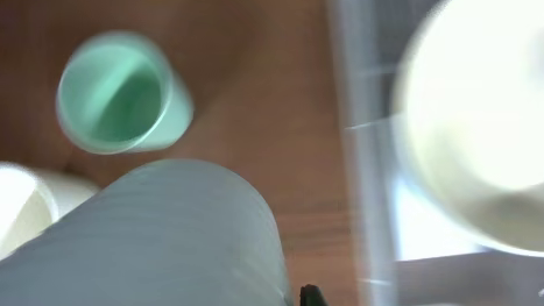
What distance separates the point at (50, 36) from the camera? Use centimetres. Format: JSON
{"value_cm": 36.8}
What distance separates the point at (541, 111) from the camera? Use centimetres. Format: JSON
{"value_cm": 28.4}
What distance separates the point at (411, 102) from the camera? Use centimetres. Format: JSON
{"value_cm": 25.4}
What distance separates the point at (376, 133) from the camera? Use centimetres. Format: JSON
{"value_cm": 32.6}
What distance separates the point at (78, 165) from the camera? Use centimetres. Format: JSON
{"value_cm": 35.6}
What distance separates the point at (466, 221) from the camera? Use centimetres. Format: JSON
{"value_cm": 25.7}
